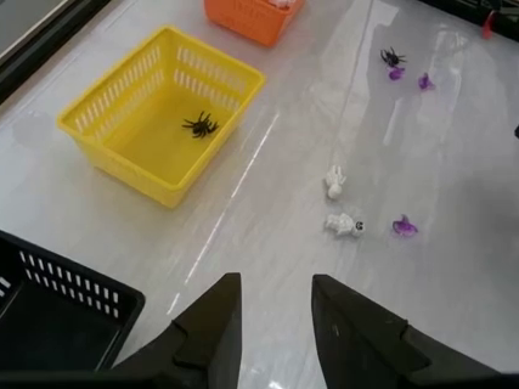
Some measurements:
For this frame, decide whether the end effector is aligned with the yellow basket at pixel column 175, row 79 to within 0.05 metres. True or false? false
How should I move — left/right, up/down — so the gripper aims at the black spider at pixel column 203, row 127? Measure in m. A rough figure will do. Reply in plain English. The offset is 0.05 metres to the left and 0.01 metres up.
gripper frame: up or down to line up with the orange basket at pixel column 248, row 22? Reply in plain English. To aim directly at the orange basket at pixel column 248, row 22, the end effector must shift, in its own frame, up.
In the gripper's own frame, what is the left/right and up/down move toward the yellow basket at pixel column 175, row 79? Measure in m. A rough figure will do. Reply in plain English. The alignment correction needed for the yellow basket at pixel column 175, row 79 in the gripper's own frame is 0.08 metres to the left and 0.06 metres up.
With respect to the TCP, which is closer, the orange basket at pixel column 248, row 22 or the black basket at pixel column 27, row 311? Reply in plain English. closer: the black basket
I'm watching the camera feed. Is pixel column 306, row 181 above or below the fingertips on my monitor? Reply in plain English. In the image, pixel column 306, row 181 is above the fingertips.
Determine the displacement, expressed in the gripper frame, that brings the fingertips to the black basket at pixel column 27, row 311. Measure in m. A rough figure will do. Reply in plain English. The hand-frame displacement from the fingertips to the black basket at pixel column 27, row 311 is 0.16 metres to the left, 0.10 metres down and 0.14 metres forward.
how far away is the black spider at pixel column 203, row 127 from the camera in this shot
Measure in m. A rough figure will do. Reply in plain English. I'd say 0.38 metres.
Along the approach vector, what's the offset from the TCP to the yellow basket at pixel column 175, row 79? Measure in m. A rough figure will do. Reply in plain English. Approximately 0.33 metres.
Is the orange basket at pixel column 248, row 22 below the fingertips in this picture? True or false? False.
